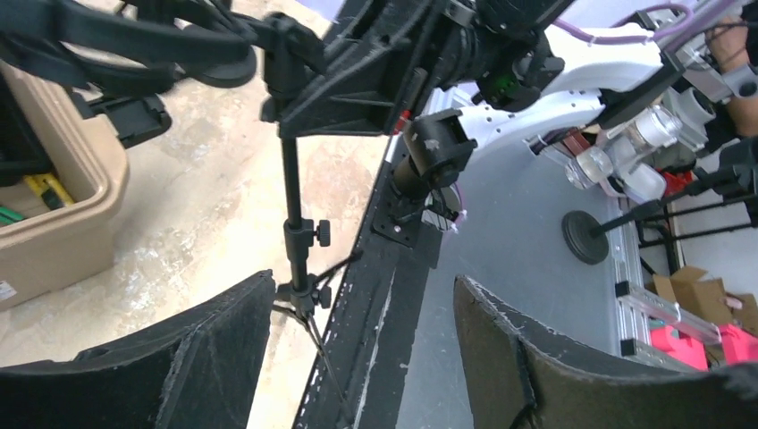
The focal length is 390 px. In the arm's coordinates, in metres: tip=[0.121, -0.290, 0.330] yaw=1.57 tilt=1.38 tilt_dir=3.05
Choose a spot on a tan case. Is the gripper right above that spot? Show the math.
Tan case: at (67, 256)
Going straight down, the gripper lands at: (251, 379)
Gap right in the picture: about -0.164 m
Gap up in the picture: about 0.070 m
Picture right, in the arm's axes = (cos(yaw), sin(yaw)) = (cos(1.57), sin(1.57)) = (0.001, 1.000)
Picture up, in the arm's axes = (-sin(yaw), cos(yaw)) = (-1.000, 0.001)
Move = gap right * picture right + gap up * picture up = -0.164 * (0.001, 1.000) + 0.070 * (-1.000, 0.001) = (-0.070, -0.164) m
New position = tip + move = (0.121, -0.290) + (-0.070, -0.164) = (0.051, -0.454) m
Distance to move = sqrt((-0.070)^2 + (-0.164)^2) = 0.178 m
Lined up (within 0.02 m)? 0.178 >= 0.02, so no
